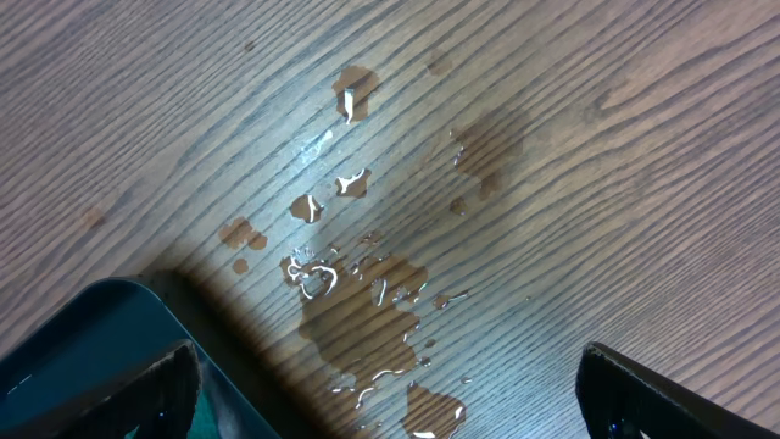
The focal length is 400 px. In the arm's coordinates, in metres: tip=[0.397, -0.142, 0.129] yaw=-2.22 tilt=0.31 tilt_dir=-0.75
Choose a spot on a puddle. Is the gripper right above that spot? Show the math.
Puddle: at (367, 306)
Spot straight below the gripper: (379, 250)
Offset right in the image ~ -0.007 m
Offset up in the image ~ -0.033 m
Image right, in the arm's axes = (cos(yaw), sin(yaw)) = (cos(-2.22), sin(-2.22)) = (-0.605, -0.797)
Image up, in the arm's axes = (-sin(yaw), cos(yaw)) = (0.797, -0.605)
Move = offset right * image right + offset up * image up = -0.007 * (-0.605, -0.797) + (-0.033) * (0.797, -0.605) = (-0.022, 0.026) m
Target = tip + move = (0.397, -0.142) + (-0.022, 0.026) = (0.375, -0.116) m
Length of the move = sqrt((-0.022)**2 + 0.026**2) = 0.034 m
Lined up (within 0.02 m)? 0.034 >= 0.02, so no
